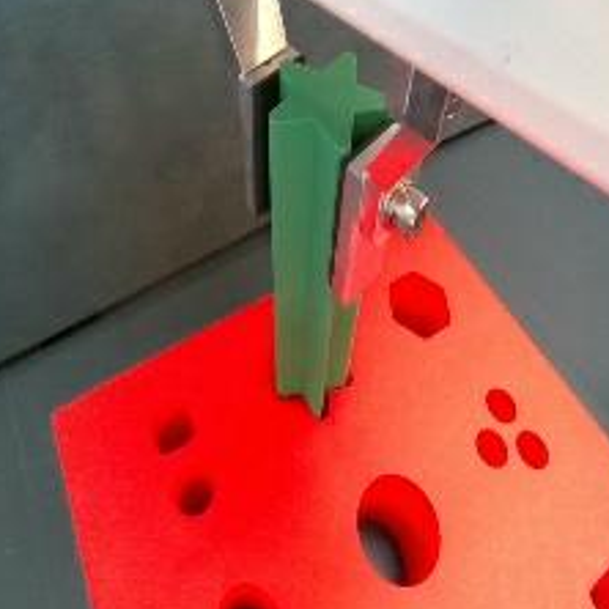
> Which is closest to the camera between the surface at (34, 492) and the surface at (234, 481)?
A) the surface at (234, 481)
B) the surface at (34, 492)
A
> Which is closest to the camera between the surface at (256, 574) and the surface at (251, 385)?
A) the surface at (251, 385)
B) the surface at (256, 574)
B
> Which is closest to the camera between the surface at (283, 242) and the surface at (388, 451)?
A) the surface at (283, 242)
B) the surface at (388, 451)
A
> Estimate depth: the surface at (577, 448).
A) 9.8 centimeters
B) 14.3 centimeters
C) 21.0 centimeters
C
